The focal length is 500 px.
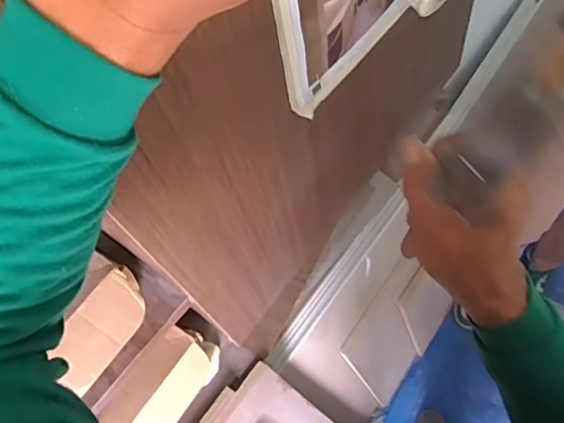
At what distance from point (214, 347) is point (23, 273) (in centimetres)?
65.4

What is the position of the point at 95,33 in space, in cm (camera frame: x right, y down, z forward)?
(-7.7, -7.4, 22.0)

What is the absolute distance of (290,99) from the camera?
2.018ft

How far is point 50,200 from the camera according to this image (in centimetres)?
24.9

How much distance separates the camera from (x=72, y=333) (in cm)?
62.8

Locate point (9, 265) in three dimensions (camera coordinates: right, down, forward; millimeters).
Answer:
(-129, 26, 254)

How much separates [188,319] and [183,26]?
0.700 m

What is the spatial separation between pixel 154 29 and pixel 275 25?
1.043 ft

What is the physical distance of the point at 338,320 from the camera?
1221 millimetres

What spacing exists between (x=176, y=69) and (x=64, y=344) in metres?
0.372

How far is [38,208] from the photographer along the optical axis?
24.9cm

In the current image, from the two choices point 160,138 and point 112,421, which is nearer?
point 160,138

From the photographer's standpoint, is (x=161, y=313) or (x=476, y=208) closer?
(x=476, y=208)

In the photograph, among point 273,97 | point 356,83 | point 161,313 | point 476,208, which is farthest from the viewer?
point 356,83

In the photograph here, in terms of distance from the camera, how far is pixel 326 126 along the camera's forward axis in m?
0.763

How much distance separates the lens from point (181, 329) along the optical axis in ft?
2.729

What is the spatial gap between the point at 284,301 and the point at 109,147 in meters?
0.789

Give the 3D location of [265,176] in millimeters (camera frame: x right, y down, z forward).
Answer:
(-20, -45, 666)

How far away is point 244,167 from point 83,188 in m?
0.358

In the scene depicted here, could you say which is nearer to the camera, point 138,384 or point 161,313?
point 161,313

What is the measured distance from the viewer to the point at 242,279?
783 millimetres

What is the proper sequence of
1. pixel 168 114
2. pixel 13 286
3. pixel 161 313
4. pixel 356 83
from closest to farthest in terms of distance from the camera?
1. pixel 13 286
2. pixel 168 114
3. pixel 161 313
4. pixel 356 83

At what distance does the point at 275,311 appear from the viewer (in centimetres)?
100.3
